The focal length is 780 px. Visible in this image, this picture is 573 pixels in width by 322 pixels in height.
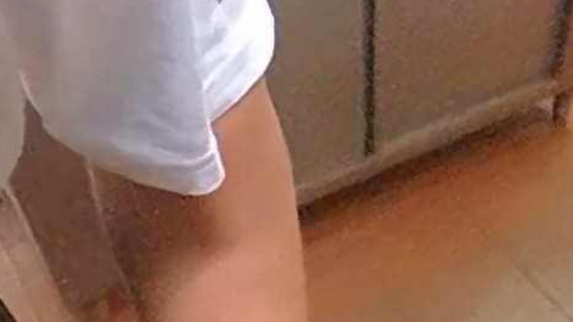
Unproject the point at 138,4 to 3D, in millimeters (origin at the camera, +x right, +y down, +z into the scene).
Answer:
(-48, -52, 276)

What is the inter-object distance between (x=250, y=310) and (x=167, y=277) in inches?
1.55

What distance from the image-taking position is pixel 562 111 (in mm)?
1826

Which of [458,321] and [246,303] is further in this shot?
[458,321]

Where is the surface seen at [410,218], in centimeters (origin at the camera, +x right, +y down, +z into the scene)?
(27.0, 12.4, 167.4)

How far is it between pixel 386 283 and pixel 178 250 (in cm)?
123.5

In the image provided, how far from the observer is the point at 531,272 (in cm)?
158.1

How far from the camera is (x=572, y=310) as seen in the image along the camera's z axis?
1514 mm

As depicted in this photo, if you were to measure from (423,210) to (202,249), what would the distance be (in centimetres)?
137.8

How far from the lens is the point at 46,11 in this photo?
26.7cm

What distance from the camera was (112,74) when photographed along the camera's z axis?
0.988 feet

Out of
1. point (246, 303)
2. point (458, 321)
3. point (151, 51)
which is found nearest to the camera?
point (151, 51)

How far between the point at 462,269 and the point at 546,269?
0.184m

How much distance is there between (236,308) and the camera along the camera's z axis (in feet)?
1.158

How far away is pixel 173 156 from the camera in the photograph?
0.314 metres

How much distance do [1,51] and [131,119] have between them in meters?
0.056

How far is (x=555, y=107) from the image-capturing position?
183.6cm

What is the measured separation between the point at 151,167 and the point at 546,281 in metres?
1.403

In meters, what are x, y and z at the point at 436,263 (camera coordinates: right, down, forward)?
(0.315, 0.215, 1.605)

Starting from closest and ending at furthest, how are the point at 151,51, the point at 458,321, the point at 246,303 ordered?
the point at 151,51 < the point at 246,303 < the point at 458,321

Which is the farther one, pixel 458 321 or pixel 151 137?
pixel 458 321

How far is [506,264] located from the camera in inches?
62.73
